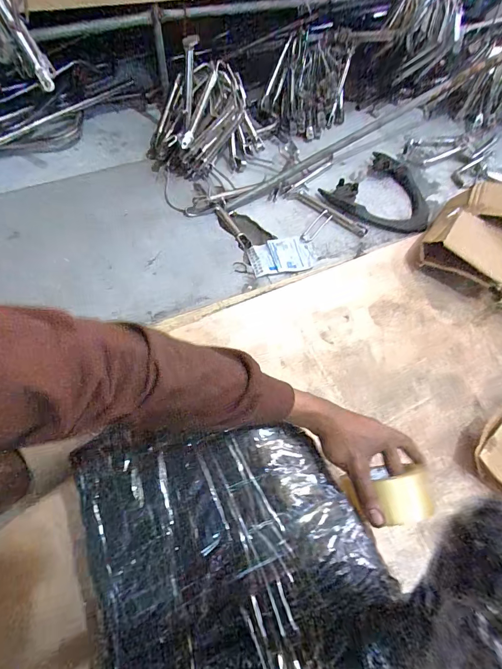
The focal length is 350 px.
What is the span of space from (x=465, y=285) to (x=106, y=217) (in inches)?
36.85

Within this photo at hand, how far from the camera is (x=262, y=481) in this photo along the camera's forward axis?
15.03 inches

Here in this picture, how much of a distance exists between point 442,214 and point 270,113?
0.721m

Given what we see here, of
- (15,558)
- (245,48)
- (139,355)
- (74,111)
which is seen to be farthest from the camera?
(245,48)

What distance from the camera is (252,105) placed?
1215 mm

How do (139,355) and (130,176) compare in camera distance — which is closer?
(139,355)

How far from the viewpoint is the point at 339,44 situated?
115.7 centimetres

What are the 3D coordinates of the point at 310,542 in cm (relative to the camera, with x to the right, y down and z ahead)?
(6.1, 21.3, 35.6)

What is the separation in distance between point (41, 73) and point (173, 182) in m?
0.369

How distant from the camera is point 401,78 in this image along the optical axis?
1.252 meters

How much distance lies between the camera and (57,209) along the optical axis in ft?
3.202

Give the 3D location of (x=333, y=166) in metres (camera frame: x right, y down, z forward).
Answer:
(0.264, -0.535, 1.112)

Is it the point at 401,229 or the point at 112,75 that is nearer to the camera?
the point at 401,229

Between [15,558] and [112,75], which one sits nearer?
[15,558]

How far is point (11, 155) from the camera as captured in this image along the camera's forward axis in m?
1.026

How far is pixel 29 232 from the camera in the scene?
0.932m

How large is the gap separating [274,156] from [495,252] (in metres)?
0.689

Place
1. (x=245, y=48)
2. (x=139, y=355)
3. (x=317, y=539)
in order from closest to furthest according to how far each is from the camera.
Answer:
1. (x=139, y=355)
2. (x=317, y=539)
3. (x=245, y=48)

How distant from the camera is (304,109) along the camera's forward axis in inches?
45.22

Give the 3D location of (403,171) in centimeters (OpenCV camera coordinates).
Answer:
(49.0, -52.3, 111.6)

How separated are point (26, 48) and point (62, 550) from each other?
973mm

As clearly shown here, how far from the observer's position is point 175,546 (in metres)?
0.382

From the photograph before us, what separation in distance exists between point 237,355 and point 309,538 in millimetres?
202
